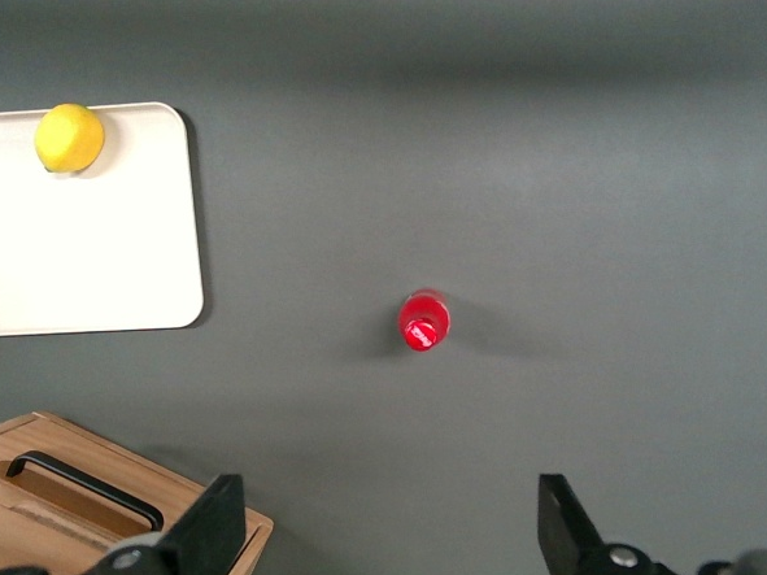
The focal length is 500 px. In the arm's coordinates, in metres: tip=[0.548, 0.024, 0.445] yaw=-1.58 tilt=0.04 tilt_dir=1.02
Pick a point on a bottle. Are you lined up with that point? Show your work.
Bottle: at (425, 313)
Spot straight below the gripper: (419, 332)
Gap right in the image ≈ 0.004 m
Gap up in the image ≈ 0.014 m
Image right, in the arm's axes = (cos(yaw), sin(yaw)) = (cos(-1.58), sin(-1.58)) = (-0.009, -1.000)
Image up, in the arm's axes = (-sin(yaw), cos(yaw)) = (1.000, -0.009)
Move = gap right × image right + gap up × image up = 0.004 × (-0.009, -1.000) + 0.014 × (1.000, -0.009) = (0.014, -0.004) m
Goal = tip + move = (0.548, 0.024) + (0.014, -0.004) = (0.562, 0.020) m
Length of the move = √(0.014² + (-0.004)²) = 0.015 m
Lined up (within 0.02 m)? 0.015 < 0.02, so yes
